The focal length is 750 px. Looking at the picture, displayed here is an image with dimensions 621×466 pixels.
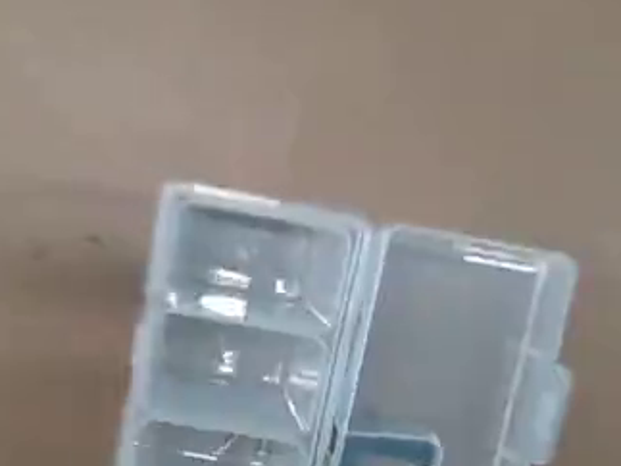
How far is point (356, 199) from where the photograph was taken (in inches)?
18.93

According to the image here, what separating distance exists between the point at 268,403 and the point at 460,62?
242 mm

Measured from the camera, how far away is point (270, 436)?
398 mm

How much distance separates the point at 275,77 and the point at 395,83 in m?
0.07

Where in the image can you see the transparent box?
[320,445]

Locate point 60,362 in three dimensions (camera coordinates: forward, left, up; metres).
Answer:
(0.453, 0.159, -0.083)

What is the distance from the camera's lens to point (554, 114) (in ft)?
1.64

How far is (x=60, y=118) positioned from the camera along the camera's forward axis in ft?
1.46

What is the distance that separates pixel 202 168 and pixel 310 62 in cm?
9.3

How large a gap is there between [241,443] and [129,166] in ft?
0.62

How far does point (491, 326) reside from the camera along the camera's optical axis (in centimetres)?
48.1

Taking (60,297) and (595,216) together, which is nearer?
(60,297)

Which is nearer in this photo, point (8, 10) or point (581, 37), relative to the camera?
point (8, 10)

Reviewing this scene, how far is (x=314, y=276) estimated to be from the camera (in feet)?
1.52

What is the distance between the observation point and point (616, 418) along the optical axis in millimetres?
520

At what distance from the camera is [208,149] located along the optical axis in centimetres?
46.2

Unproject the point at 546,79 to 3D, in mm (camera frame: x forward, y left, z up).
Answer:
(496, -145, 95)
